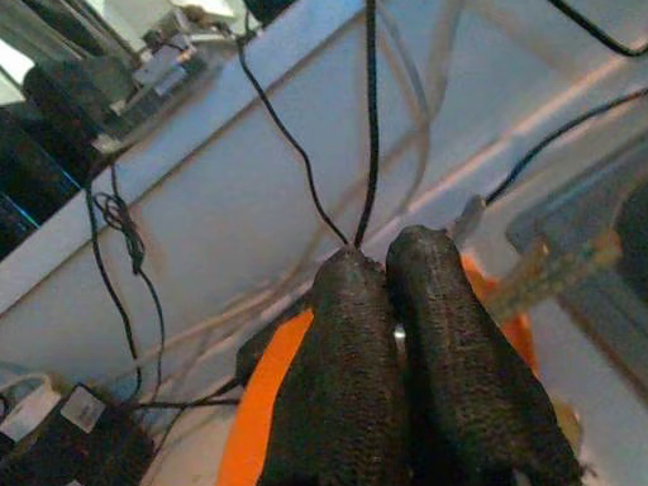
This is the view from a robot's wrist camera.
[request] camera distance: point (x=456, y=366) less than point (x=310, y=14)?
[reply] yes
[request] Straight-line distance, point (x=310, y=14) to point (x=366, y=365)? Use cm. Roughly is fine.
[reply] roughly 36 cm
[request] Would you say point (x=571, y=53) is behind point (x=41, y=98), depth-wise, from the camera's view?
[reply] no
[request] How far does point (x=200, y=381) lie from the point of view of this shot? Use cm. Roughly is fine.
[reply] Point (x=200, y=381) sits about 51 cm away.
